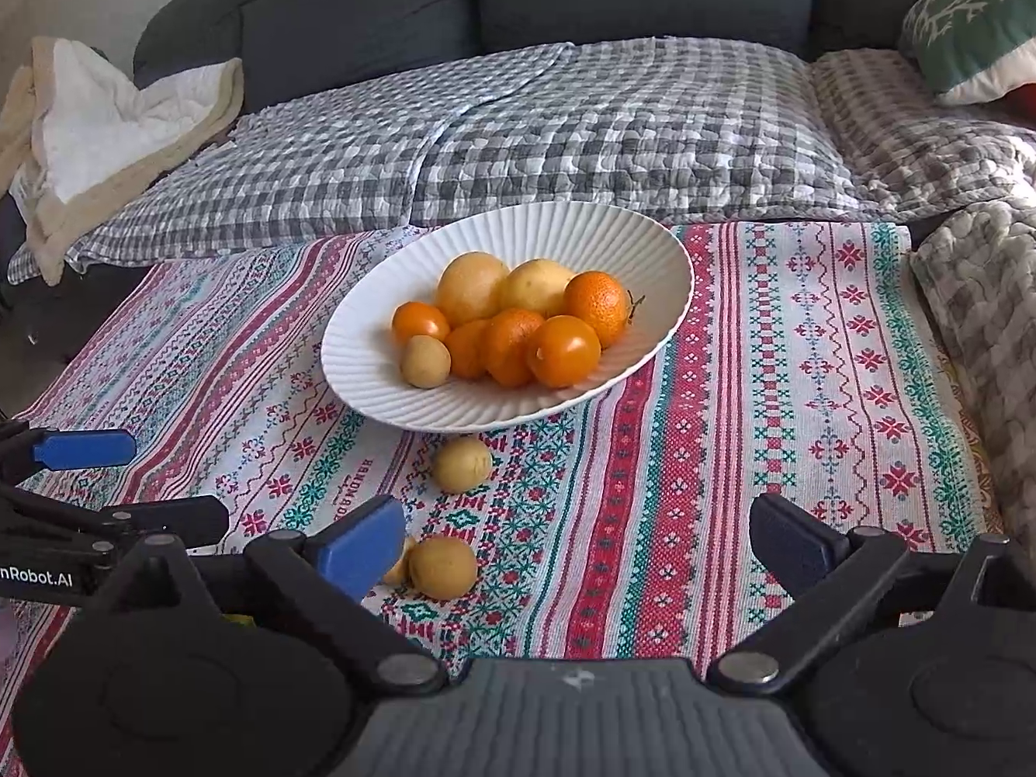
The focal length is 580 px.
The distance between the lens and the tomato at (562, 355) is 25 centimetres.
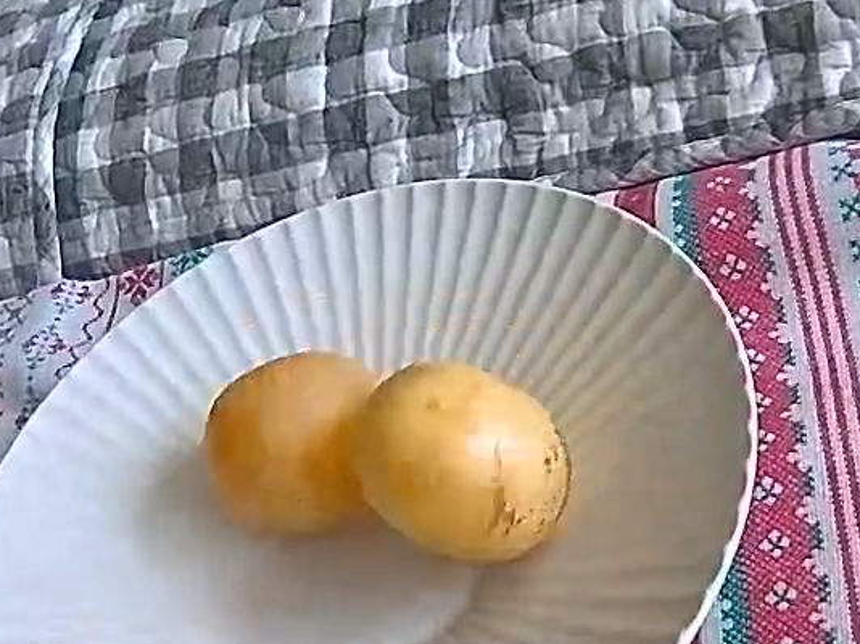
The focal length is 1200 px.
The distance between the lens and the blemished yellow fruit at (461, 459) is 27 centimetres.
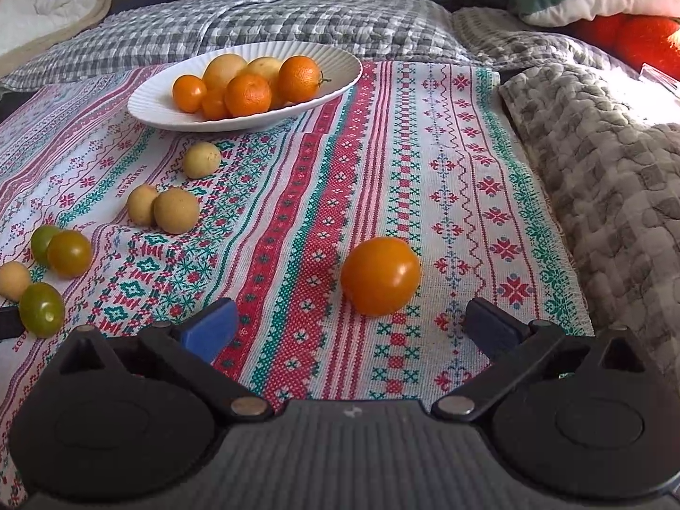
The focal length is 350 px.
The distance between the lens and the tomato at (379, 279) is 14 centimetres.
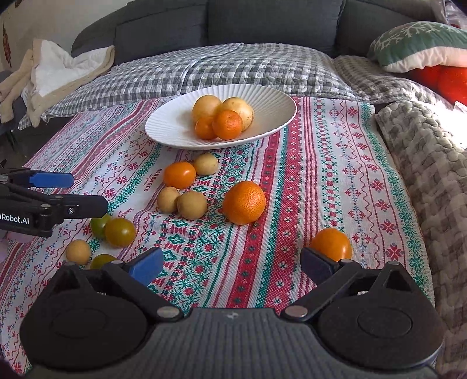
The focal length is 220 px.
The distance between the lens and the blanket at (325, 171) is 22 centimetres.
